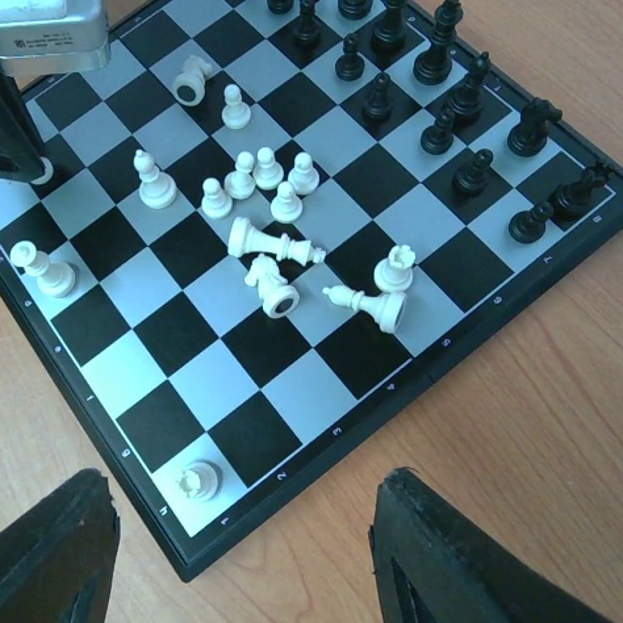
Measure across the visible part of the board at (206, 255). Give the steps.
Actual size ≈ 28.1 cm
Edge pixels: (56, 378), (466, 46)
Apparent size = √((466 - 56)² + (378 - 46)²) = 528 px
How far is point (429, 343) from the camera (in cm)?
23.6
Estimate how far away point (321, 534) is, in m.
0.234
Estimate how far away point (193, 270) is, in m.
0.261
